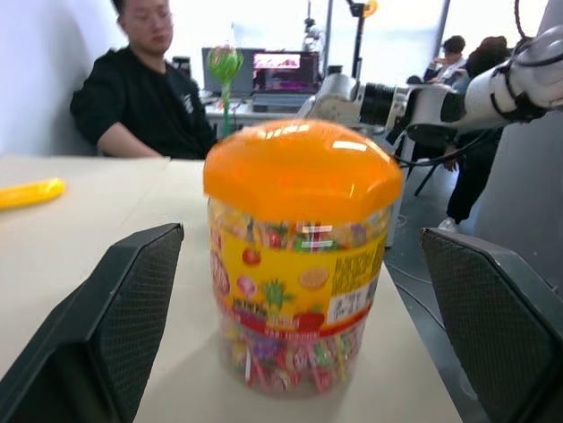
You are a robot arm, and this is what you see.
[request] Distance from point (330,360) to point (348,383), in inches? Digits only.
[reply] 2
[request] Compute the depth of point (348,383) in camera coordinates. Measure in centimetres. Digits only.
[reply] 31
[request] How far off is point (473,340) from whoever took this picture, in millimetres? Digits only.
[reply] 76
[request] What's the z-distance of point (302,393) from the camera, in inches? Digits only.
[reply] 11
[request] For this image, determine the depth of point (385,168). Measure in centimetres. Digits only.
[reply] 22
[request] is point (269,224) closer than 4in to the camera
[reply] No
